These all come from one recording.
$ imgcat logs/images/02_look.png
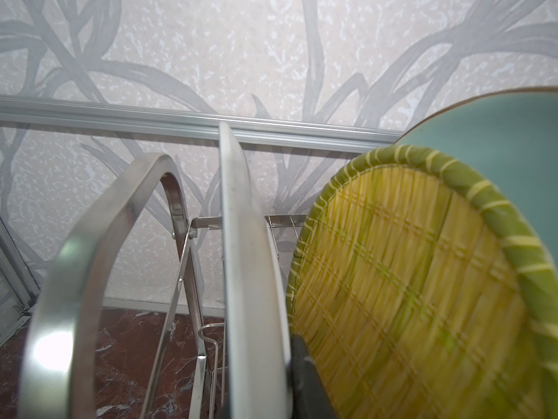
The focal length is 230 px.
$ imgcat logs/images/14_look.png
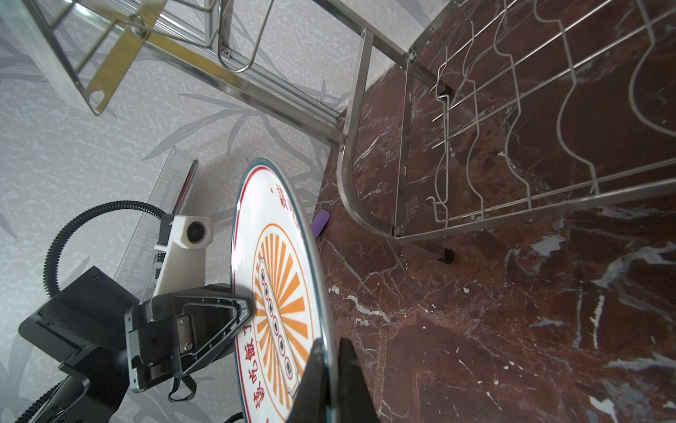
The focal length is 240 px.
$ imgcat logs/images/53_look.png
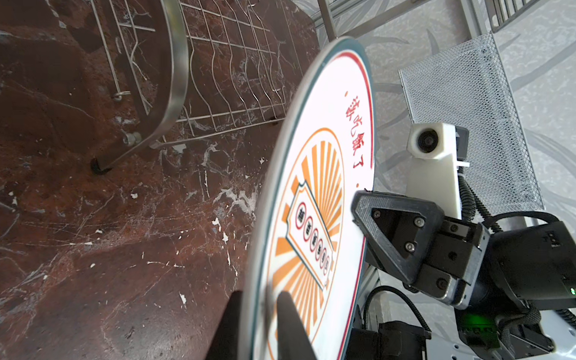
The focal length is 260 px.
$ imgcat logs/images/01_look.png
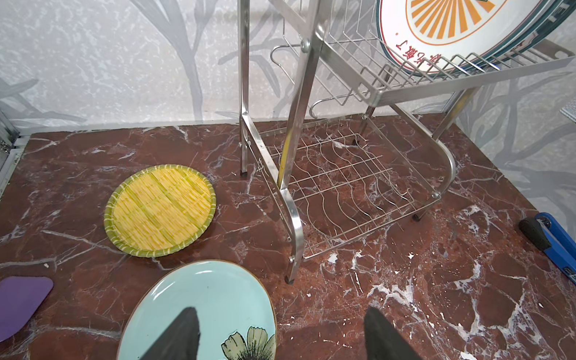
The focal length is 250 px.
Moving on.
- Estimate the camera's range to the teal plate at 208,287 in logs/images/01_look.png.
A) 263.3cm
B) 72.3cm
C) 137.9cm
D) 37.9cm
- D) 37.9cm
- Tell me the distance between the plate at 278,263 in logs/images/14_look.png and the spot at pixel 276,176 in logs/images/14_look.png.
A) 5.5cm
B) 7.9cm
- A) 5.5cm
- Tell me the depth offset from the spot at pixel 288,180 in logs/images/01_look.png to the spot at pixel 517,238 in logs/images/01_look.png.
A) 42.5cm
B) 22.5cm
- B) 22.5cm
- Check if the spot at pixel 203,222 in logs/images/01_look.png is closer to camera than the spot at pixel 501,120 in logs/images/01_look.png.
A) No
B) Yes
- B) Yes
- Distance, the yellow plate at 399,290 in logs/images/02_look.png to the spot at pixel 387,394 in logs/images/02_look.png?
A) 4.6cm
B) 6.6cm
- A) 4.6cm
